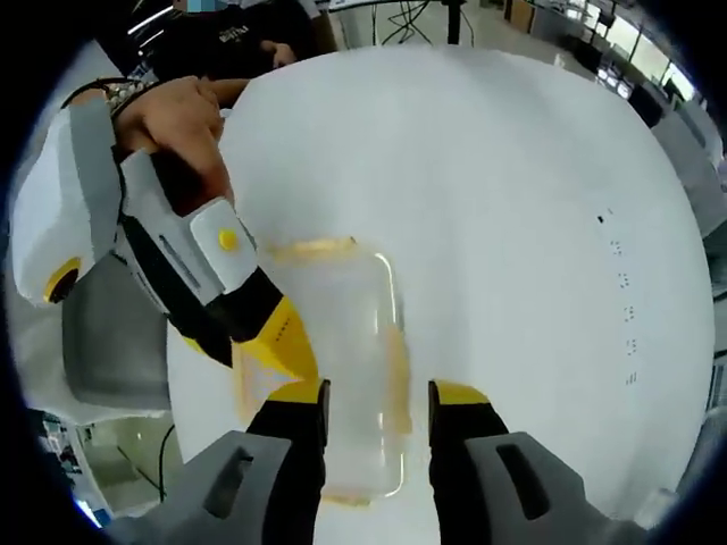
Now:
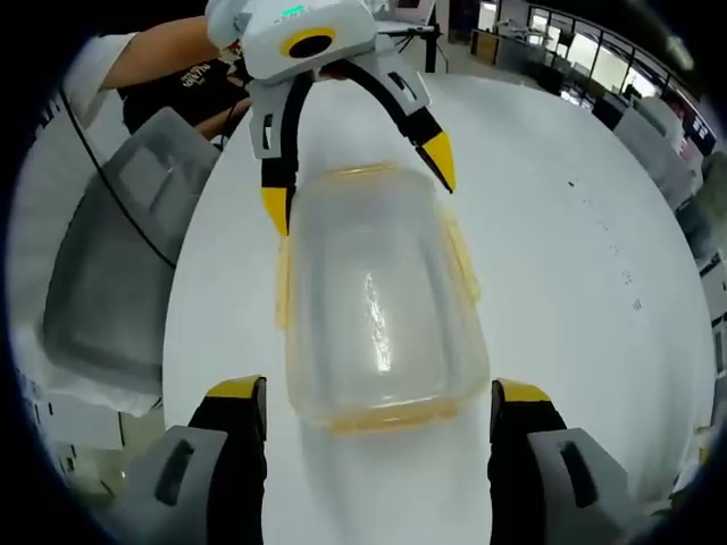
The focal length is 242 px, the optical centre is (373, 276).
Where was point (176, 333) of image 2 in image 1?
[176, 362]
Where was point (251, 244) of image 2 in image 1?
hidden
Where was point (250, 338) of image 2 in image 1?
[234, 382]
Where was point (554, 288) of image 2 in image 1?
[538, 369]
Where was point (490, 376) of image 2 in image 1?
hidden
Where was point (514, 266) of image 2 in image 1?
[497, 342]
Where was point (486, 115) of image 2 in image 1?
[511, 109]
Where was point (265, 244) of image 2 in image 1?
hidden
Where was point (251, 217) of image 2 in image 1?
hidden
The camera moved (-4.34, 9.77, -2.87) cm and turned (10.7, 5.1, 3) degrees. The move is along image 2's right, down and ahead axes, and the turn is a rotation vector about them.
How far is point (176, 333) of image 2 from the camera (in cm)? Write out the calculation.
Same point in image 1: (176, 362)
Lens distortion: too large to triangulate
Depth by eye ≈ 20.0 cm
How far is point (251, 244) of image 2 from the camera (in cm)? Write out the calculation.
Same point in image 1: hidden, so can't triangulate
Depth by eye ≈ 24.2 cm
